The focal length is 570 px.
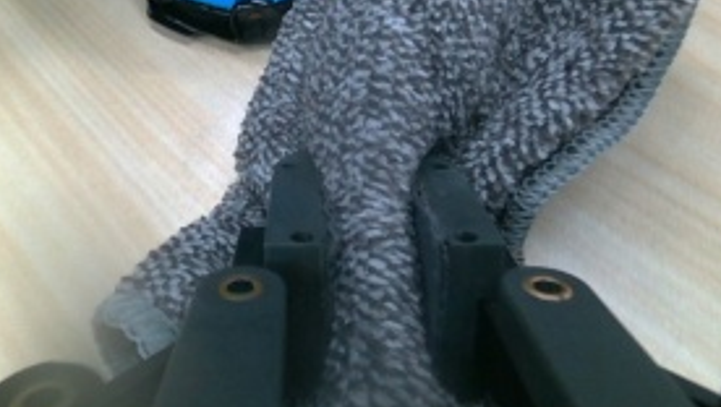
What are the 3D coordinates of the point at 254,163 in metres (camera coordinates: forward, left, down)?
(0.094, 0.018, -0.007)

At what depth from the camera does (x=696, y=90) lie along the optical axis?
143 mm

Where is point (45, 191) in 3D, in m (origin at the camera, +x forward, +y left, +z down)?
(0.143, 0.083, -0.003)

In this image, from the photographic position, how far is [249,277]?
0.206 ft

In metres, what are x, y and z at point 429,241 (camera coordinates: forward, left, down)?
(0.071, -0.008, 0.005)

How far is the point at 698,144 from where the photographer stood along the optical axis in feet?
0.452

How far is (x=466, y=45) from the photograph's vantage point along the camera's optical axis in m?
0.085

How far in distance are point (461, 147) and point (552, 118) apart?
1.4 centimetres

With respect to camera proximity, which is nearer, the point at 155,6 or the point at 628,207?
the point at 628,207

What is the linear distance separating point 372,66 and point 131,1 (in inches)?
4.59

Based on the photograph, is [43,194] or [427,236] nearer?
[427,236]

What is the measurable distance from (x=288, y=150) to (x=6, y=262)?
0.301 feet

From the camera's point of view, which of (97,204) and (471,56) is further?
(97,204)

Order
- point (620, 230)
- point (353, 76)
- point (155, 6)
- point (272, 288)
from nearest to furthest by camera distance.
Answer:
point (272, 288)
point (353, 76)
point (620, 230)
point (155, 6)

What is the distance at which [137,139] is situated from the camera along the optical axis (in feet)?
0.483

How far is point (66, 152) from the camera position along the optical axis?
147mm

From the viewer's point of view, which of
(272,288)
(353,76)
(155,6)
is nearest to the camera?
(272,288)

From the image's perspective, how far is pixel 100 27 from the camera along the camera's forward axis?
16.2cm

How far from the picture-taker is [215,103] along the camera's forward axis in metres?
0.150

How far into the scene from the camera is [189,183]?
14.1 cm

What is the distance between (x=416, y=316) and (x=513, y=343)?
12mm
